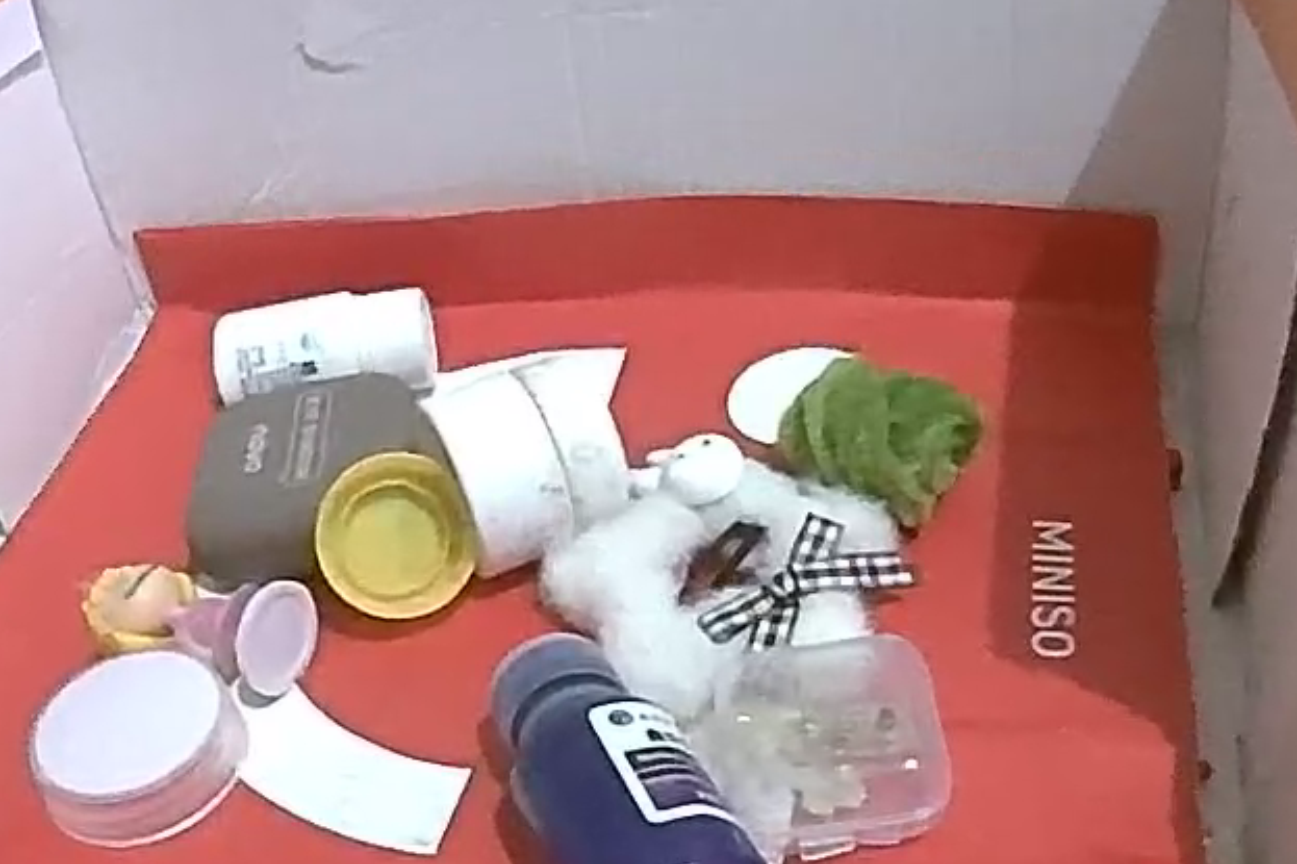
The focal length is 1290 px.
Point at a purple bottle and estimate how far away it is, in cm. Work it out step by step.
Pixel: (631, 833)
Edges: (548, 856), (697, 760)
Span in the image = √((697 - 548)² + (856 - 760)²) = 177 px
True span ≈ 2.4 cm
Depth = focal length × true span / span in the image = 1290 × 2.4 / 177 = 17.5 cm
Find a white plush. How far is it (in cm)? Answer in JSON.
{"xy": [704, 565], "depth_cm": 22.7}
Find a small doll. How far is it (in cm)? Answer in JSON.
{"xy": [202, 619], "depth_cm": 23.2}
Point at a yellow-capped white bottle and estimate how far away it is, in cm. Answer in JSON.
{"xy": [436, 515], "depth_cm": 23.7}
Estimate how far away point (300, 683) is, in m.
0.234
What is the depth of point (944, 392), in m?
0.229
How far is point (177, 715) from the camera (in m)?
0.215
